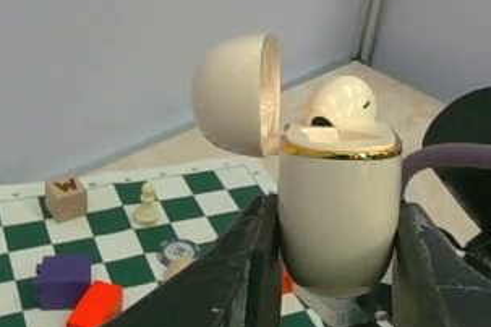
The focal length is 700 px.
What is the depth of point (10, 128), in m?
0.679
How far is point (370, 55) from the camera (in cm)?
115.4
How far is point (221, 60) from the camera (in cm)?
12.1
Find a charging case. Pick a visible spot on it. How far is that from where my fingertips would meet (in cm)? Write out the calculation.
Where the fingertips would meet: at (333, 220), depth: about 14.9 cm
Charging case: at (339, 203), depth: about 11.8 cm
Forward = object depth - fingertip depth = 11.8 - 14.9 = -3.1 cm
Right of the fingertips: about 0.1 cm
Down from the fingertips: about -0.7 cm
Total distance = sqrt(forward^2 + right^2 + down^2) = sqrt((-3.1)^2 + 0.1^2 + (-0.7)^2) = 3.2 cm
